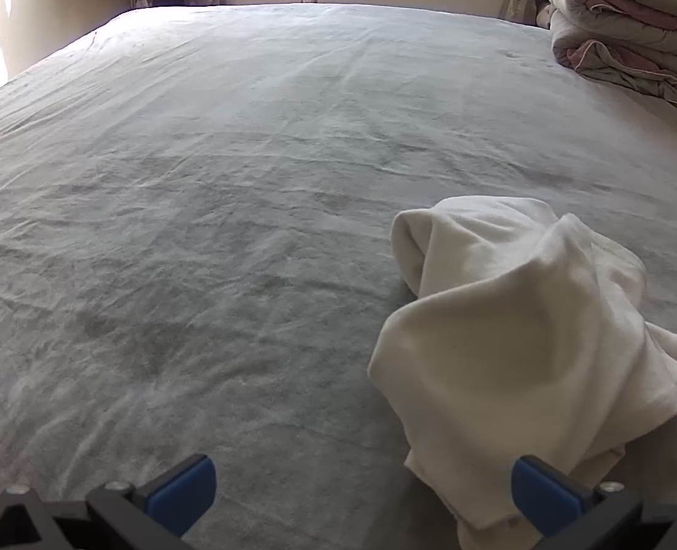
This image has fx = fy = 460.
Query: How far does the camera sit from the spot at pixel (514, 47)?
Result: I'd estimate 95.2 cm.
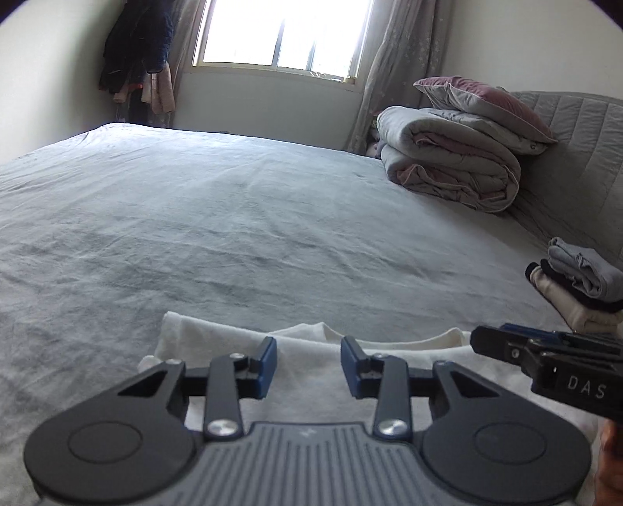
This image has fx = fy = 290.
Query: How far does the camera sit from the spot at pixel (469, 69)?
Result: I'd estimate 144.8 cm.
